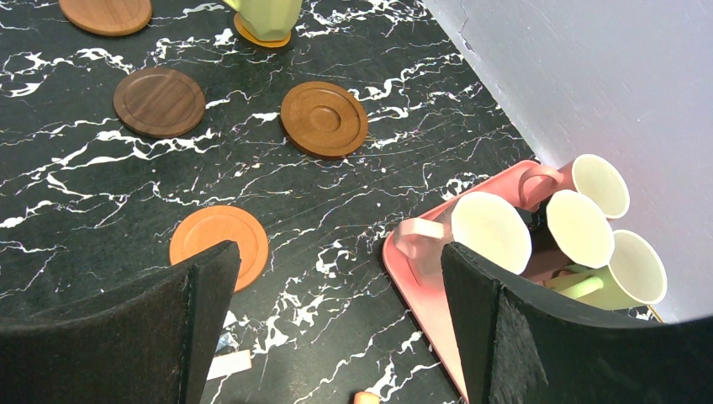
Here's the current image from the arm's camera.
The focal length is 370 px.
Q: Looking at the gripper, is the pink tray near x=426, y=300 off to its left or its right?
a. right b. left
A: a. right
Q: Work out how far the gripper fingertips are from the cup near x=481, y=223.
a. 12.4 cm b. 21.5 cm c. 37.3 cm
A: b. 21.5 cm
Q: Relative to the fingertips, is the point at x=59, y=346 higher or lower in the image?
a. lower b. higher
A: a. lower
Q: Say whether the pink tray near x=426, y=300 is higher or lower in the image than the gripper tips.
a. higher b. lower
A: b. lower
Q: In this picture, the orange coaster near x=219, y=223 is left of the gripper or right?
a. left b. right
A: a. left
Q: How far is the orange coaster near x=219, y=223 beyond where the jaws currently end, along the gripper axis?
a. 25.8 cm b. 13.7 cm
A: b. 13.7 cm
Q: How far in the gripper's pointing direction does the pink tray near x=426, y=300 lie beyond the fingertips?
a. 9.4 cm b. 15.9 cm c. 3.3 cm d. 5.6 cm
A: a. 9.4 cm
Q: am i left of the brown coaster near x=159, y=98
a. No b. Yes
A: a. No
